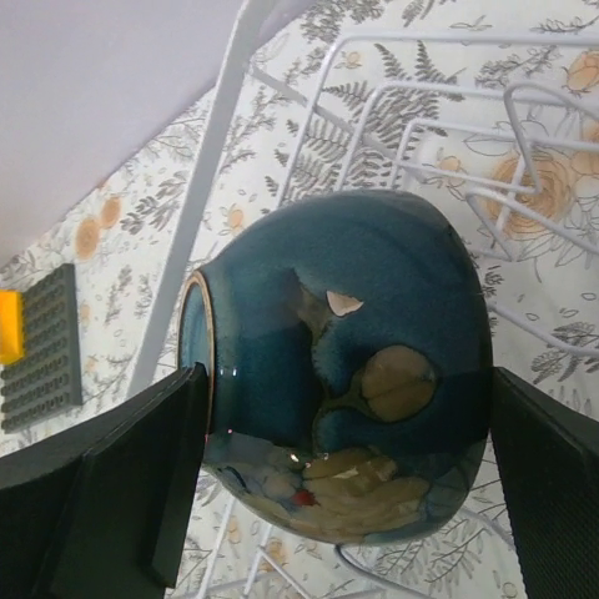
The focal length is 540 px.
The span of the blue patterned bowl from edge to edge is 7 centimeters.
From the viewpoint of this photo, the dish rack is 25 centimeters away.
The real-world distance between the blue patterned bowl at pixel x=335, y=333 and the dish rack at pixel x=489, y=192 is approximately 15 centimeters.
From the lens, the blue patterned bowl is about 12 centimeters away.
